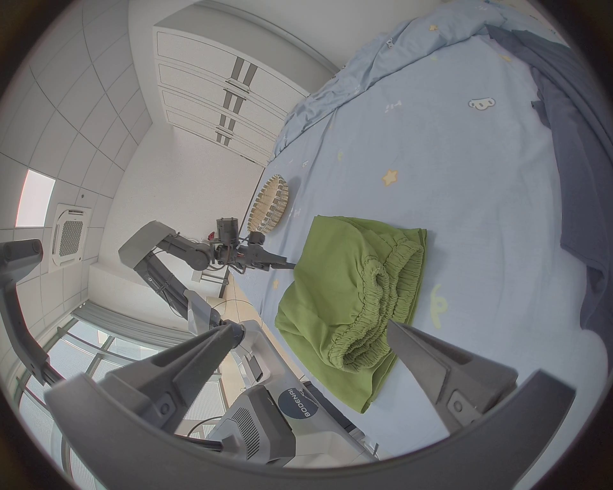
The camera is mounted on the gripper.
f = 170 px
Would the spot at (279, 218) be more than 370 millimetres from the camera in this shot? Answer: Yes.
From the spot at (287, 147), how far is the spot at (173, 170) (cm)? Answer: 312.2 centimetres.
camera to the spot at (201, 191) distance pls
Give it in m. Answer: 2.957 metres.
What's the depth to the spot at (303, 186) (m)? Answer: 0.570 metres.
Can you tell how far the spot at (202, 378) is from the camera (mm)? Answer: 50 millimetres.
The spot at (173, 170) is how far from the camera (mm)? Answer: 2611 millimetres.
